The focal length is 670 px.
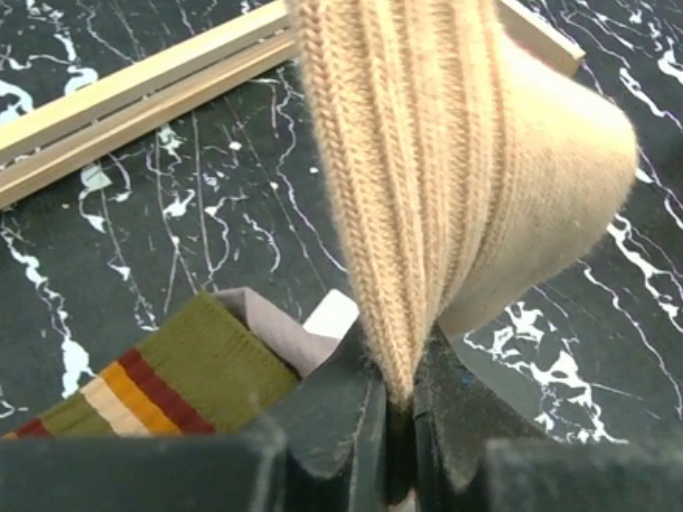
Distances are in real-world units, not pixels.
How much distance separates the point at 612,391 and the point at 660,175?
17.8 cm

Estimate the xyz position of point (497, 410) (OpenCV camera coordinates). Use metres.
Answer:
(0.020, 0.020, 0.087)

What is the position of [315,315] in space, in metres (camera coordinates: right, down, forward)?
(-0.012, 0.030, 0.352)

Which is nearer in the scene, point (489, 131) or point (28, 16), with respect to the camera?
point (489, 131)

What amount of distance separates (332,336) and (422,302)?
0.21 meters

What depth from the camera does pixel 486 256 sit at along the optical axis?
0.12 meters

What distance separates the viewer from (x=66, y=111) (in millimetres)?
340

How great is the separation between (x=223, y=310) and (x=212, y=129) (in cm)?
14.1

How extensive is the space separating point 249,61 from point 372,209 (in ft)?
1.14

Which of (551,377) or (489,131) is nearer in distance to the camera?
(489,131)

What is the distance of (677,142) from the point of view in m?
0.47

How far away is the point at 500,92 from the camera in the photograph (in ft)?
0.36

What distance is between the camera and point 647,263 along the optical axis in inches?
16.10

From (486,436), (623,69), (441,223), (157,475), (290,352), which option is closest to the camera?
(157,475)

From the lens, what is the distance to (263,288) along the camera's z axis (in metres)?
0.36

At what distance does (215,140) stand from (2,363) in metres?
0.17

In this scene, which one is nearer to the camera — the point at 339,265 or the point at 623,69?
the point at 339,265

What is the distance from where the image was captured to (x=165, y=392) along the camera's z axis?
0.30m

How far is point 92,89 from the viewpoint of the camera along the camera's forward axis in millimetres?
350

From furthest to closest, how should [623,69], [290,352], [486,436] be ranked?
[623,69] > [290,352] > [486,436]

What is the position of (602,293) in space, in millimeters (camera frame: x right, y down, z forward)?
(158, 23, 392)

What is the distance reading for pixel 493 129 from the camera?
0.11m

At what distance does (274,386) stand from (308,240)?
0.341ft
